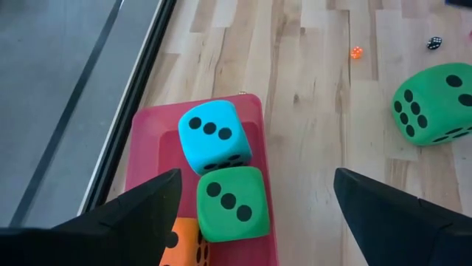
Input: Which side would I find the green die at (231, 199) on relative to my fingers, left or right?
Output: Left.
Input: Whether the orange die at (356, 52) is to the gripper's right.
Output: Yes.
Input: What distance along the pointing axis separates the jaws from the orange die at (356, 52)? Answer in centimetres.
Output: About 32.0 cm.
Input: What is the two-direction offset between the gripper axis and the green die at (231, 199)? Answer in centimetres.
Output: Left 1.7 cm, down 10.2 cm.
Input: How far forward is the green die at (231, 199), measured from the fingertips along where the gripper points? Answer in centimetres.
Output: About 12.7 cm.
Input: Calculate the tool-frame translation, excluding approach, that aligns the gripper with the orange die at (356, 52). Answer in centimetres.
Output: Right 18.5 cm, up 5.0 cm.
